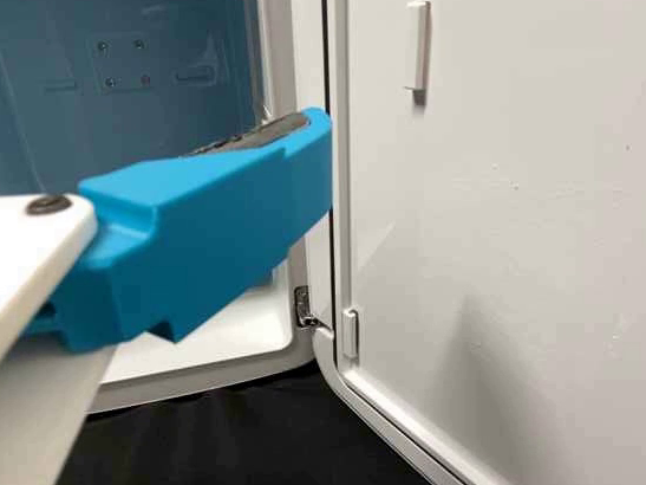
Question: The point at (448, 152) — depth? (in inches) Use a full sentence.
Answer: The distance between the lens and the point at (448, 152) is 8.7 inches.

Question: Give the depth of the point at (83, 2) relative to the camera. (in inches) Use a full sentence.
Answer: The distance between the lens and the point at (83, 2) is 15.9 inches.

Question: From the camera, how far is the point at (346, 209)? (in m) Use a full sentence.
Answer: The point at (346, 209) is at a depth of 0.289 metres.

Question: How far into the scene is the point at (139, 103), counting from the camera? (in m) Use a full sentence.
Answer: In this image, the depth of the point at (139, 103) is roughly 0.453 metres.

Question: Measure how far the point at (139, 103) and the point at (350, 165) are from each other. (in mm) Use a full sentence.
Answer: As the crow flies, the point at (139, 103) to the point at (350, 165) is 264 millimetres.

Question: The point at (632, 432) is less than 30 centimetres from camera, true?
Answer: Yes

